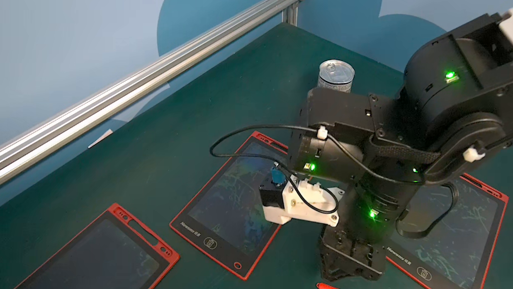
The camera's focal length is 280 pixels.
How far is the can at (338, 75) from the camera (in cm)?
55.2
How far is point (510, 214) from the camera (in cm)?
45.8
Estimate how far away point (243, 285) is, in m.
0.37
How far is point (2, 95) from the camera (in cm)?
38.1
